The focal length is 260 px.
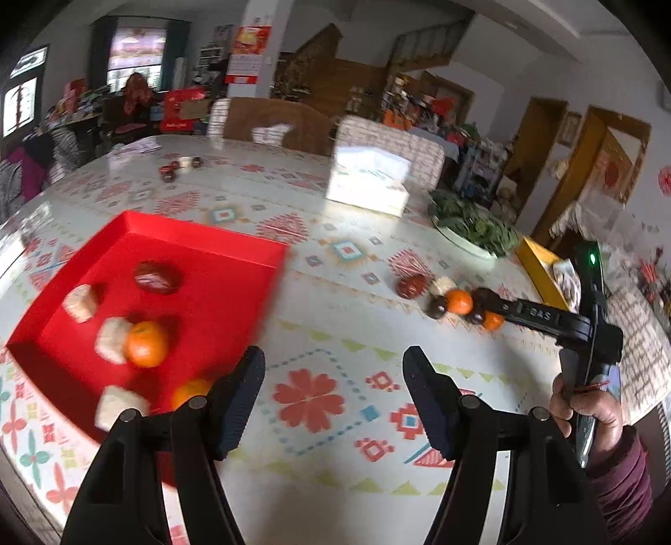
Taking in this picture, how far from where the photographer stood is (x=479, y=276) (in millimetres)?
377

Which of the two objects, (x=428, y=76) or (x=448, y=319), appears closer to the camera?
(x=448, y=319)

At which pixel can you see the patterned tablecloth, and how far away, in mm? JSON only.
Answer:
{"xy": [335, 335], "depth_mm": 231}

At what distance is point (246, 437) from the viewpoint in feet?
0.477

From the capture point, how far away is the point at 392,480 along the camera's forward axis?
0.463 ft

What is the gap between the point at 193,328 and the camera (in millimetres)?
193

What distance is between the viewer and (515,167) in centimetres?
275.7

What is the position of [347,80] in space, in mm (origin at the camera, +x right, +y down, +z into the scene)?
(201, -3074, 3045)

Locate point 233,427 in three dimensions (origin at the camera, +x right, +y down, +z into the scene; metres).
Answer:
(-0.032, 0.047, 0.069)

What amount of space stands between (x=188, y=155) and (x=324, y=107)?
10.771 ft

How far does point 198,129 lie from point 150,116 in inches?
51.20

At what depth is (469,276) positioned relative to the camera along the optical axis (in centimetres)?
36.6

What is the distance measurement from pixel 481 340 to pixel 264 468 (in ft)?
0.866

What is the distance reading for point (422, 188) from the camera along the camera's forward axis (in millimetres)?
656

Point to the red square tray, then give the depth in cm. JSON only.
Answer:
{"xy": [235, 247], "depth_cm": 26.0}

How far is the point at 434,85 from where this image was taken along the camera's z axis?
10.639 ft

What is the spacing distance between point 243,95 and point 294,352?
2.686 metres

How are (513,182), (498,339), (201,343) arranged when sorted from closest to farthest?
(201,343), (498,339), (513,182)

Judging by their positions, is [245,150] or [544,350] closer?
[544,350]
